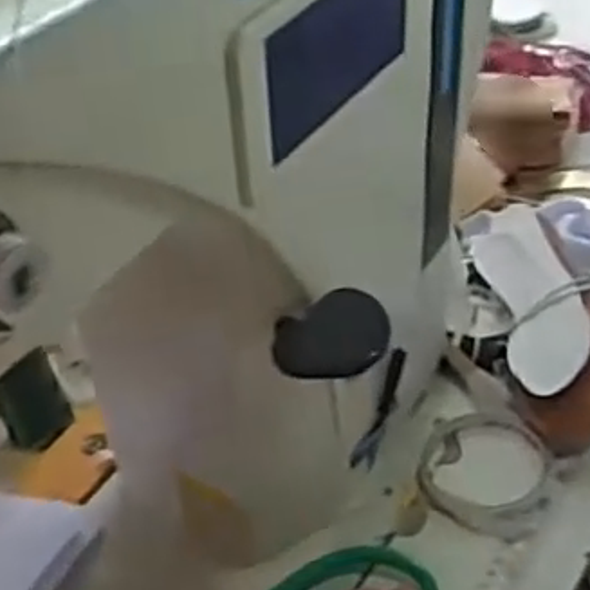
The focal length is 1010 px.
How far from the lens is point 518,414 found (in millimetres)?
669

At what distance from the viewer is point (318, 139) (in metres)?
0.681

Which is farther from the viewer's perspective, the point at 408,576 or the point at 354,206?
the point at 354,206

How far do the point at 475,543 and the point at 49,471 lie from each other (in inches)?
11.00

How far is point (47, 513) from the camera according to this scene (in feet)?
2.077

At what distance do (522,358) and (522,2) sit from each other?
61.1 cm

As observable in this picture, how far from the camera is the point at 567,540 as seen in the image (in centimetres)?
63.9

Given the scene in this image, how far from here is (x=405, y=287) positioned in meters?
0.707

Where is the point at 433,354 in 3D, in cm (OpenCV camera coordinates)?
(9.9, 4.2, 71.8)

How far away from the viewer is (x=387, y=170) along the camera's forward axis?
686mm

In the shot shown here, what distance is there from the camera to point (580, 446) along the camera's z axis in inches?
25.41

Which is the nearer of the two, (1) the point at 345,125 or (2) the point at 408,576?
(2) the point at 408,576

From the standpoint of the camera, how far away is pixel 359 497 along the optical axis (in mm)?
657

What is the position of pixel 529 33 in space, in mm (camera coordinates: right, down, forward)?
(254, -284, 1071)

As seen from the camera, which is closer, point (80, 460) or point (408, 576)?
point (408, 576)

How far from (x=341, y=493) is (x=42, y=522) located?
0.181 m

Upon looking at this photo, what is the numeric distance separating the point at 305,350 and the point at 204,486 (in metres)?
0.163

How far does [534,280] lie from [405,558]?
0.767ft

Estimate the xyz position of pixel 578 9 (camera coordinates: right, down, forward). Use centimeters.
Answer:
(32.0, -32.2, 111.1)

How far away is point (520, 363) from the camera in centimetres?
68.6

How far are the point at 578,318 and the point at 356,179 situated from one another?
178 millimetres
